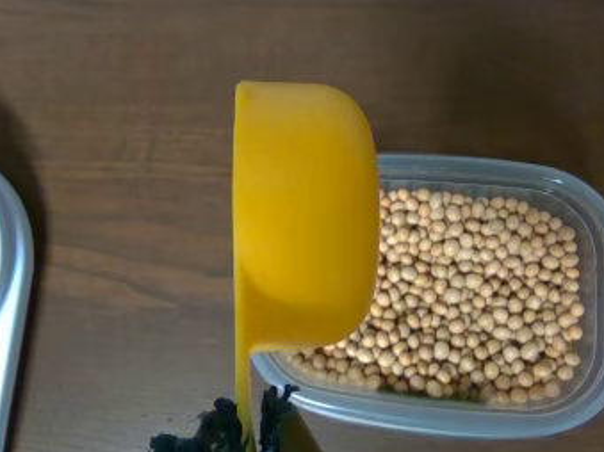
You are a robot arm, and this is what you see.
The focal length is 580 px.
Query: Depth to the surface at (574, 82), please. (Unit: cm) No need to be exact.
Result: Roughly 34 cm
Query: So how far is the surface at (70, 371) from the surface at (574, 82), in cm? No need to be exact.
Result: Roughly 34 cm
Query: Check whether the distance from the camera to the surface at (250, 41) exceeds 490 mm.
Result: No
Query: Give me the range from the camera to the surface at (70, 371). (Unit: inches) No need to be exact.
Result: Roughly 13 in
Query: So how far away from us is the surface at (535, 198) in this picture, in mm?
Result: Roughly 274 mm
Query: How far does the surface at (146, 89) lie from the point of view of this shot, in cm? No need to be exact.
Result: Roughly 37 cm
